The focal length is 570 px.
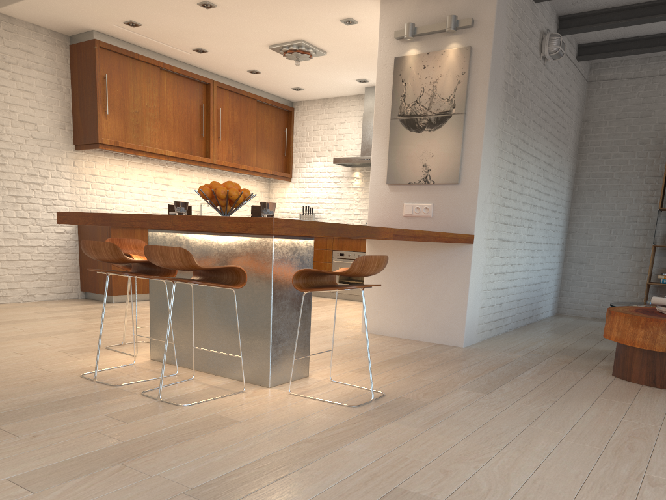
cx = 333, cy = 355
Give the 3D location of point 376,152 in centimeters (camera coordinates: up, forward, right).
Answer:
(176, 491, 37)

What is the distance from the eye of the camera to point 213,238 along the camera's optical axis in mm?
3259

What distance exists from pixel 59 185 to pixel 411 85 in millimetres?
3989

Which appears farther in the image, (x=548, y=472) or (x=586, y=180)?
(x=586, y=180)

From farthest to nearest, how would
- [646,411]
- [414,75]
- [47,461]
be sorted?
1. [414,75]
2. [646,411]
3. [47,461]

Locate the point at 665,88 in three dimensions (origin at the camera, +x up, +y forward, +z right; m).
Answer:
(3.03, 6.44, 3.78)

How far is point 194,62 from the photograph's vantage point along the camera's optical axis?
678 centimetres

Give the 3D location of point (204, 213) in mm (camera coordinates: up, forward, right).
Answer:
(2010, 8000, -1812)

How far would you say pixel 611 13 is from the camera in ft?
17.3

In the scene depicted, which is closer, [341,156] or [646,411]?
[646,411]

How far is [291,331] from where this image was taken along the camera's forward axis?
10.7 feet

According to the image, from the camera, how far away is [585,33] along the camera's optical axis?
19.3ft

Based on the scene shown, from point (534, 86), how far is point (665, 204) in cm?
254

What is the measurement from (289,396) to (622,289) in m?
5.56

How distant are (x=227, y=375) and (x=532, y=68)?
4.02 m

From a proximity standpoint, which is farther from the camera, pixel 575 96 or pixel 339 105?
pixel 339 105

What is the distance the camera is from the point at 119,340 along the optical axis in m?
4.31

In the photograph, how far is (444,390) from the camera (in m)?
3.31

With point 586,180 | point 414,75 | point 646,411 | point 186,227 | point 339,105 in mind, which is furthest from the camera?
point 339,105

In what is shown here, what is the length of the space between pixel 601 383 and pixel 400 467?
84.8 inches

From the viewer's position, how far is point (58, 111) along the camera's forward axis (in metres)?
6.09

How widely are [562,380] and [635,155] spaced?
14.5 feet

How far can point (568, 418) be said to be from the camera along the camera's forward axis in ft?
9.50
